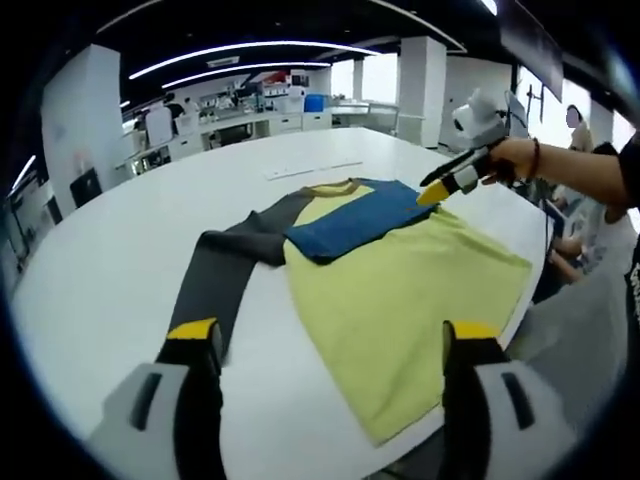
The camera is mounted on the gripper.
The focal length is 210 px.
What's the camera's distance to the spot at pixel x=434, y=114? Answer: approx. 3587 millimetres
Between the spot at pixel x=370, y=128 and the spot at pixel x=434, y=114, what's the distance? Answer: approx. 2290 millimetres
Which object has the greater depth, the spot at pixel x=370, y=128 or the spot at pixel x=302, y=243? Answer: the spot at pixel x=370, y=128
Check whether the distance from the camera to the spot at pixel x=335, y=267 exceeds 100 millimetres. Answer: yep
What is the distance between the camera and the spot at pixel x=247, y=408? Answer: approx. 133 millimetres
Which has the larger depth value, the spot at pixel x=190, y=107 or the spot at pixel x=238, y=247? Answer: the spot at pixel x=190, y=107
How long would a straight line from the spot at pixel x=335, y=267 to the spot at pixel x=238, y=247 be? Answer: approx. 146 millimetres
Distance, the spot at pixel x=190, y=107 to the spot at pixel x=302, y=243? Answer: approx. 5678 millimetres
